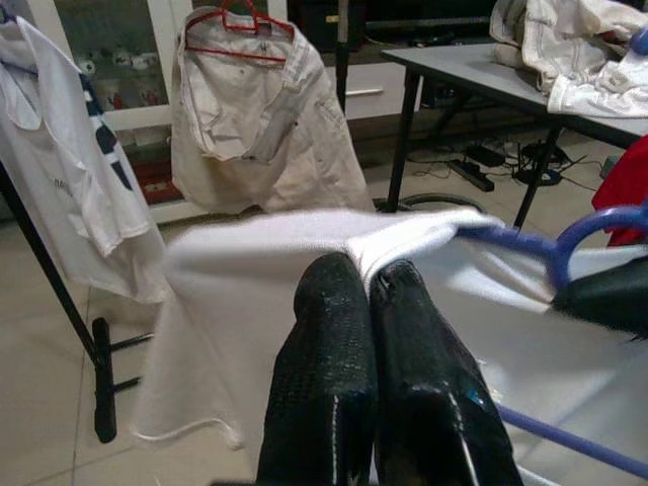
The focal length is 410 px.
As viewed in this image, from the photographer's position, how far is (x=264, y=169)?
2.852 feet

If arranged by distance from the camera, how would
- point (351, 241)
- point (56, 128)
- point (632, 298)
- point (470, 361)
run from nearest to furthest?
point (470, 361)
point (351, 241)
point (632, 298)
point (56, 128)

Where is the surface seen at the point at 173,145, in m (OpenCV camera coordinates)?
(-0.360, -0.226, 0.962)

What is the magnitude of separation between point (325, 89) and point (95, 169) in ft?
1.43

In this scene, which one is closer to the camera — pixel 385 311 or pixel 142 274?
pixel 385 311

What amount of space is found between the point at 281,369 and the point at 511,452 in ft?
0.12

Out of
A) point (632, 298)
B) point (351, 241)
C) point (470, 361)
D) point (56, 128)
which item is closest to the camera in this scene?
point (470, 361)

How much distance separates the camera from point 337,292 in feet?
0.24

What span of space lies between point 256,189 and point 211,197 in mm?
153

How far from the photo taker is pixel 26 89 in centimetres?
68.2

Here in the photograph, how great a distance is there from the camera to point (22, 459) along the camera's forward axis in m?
0.87

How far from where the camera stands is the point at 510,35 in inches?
33.84

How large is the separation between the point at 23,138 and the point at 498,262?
82.4cm

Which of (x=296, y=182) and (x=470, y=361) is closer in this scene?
(x=470, y=361)

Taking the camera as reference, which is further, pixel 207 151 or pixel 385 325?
pixel 207 151

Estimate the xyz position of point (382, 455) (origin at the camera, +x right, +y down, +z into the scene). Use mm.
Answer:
(8, 32, 62)

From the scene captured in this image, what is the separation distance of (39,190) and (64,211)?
5.3cm

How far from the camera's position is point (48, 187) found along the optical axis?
2.501 ft

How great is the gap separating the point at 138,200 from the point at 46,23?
768 mm

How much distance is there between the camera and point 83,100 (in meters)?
0.65

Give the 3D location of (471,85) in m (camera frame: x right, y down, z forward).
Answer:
(0.269, -0.295, 0.777)

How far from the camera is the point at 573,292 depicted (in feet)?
0.49

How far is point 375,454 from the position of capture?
6.3 cm
